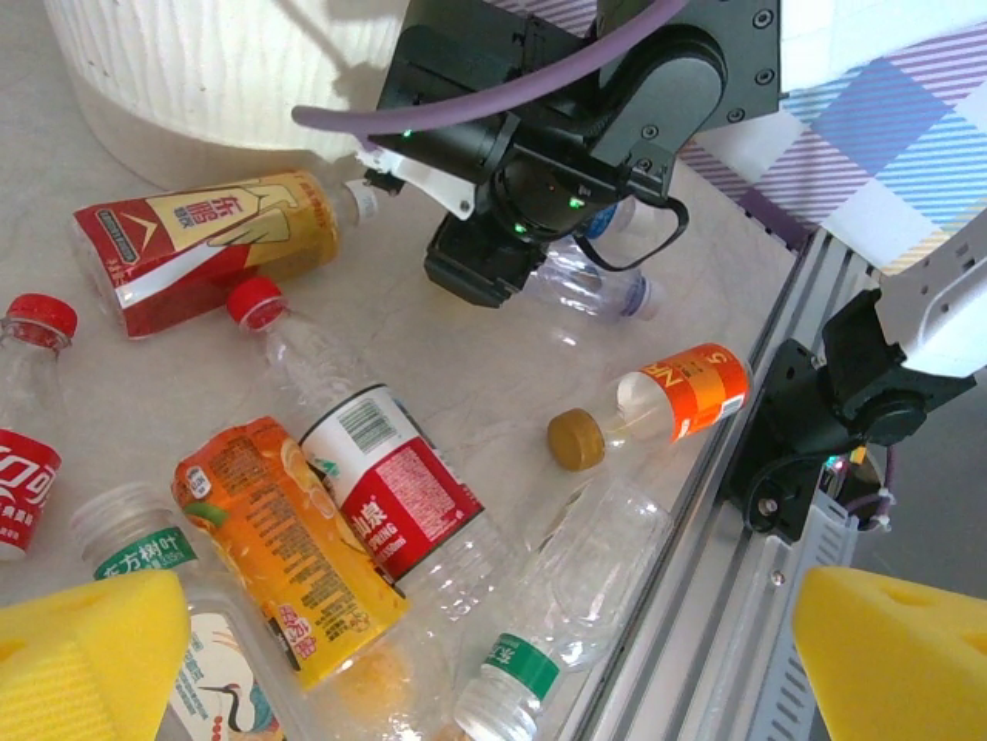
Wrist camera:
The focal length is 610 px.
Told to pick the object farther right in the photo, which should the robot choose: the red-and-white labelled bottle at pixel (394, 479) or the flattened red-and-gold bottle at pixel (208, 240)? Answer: The red-and-white labelled bottle
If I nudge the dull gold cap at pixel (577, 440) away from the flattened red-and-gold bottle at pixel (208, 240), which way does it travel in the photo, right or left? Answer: Right
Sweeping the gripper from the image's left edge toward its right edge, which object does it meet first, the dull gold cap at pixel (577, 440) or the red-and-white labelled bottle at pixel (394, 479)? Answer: The red-and-white labelled bottle
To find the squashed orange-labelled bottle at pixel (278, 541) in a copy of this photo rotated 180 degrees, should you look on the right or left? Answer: Right
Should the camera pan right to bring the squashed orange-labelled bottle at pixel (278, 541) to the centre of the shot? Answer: No
